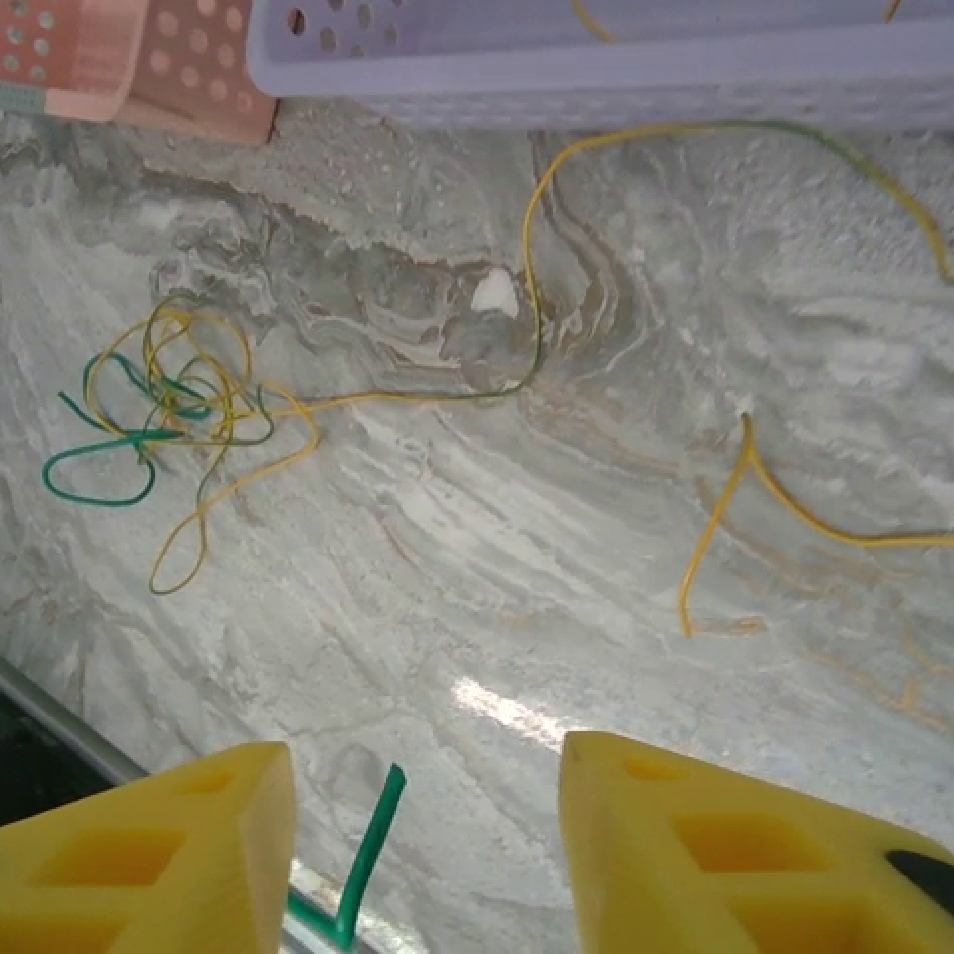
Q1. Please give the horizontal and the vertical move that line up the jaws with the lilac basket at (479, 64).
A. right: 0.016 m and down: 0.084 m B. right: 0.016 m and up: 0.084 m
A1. B

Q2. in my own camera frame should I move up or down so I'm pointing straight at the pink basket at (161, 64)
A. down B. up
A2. B

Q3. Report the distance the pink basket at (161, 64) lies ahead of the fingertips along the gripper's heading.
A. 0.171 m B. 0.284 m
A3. B

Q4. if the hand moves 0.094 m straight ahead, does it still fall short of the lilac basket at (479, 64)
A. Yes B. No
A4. A

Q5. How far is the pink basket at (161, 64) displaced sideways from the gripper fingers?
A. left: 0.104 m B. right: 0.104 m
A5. A

